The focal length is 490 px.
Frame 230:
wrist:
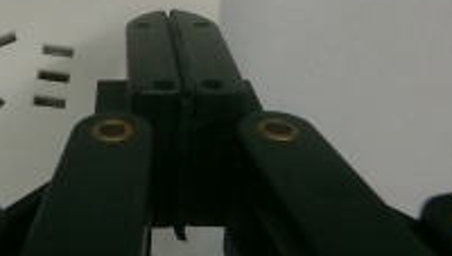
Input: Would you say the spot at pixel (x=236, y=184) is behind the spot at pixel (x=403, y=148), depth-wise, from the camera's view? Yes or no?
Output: no
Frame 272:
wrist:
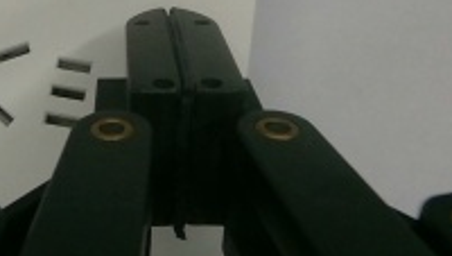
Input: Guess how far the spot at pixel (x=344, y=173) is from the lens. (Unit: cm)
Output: about 7.2 centimeters
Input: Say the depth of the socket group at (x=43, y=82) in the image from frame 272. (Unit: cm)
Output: about 10.9 centimeters
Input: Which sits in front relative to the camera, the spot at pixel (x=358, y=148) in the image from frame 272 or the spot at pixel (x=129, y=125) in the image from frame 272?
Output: the spot at pixel (x=129, y=125) in the image from frame 272
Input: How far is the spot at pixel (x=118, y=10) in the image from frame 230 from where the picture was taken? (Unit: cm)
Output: about 12.4 centimeters
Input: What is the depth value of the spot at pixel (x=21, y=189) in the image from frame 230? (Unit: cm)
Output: about 11.1 centimeters
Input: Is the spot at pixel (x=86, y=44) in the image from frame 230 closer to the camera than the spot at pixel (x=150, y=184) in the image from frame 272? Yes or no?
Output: no
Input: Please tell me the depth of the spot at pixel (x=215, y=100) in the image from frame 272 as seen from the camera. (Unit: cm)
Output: about 8.2 centimeters
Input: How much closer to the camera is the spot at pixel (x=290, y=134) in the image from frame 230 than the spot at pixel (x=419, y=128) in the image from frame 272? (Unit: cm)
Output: 7.7 centimeters
